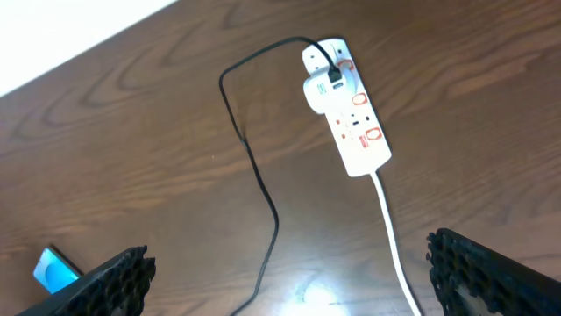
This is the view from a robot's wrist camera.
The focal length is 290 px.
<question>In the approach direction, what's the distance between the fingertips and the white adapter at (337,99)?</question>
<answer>0.307 m</answer>
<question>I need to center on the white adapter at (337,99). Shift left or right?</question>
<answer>right</answer>
